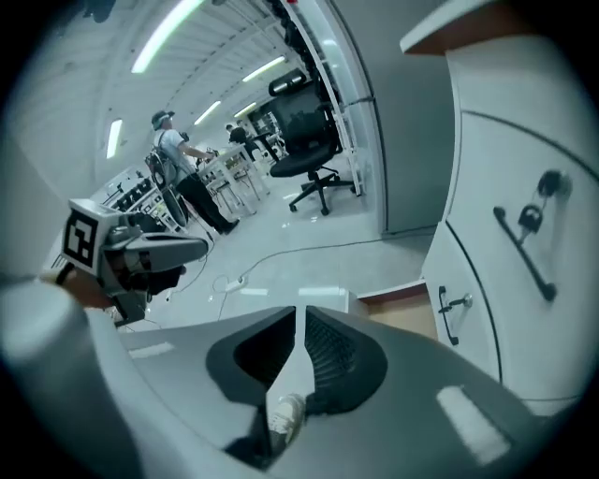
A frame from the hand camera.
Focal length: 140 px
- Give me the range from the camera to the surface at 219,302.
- 89.8 centimetres
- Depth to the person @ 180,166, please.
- 104.2 centimetres
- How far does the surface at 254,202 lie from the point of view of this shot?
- 202.5 centimetres
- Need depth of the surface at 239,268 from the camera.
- 108.6 centimetres
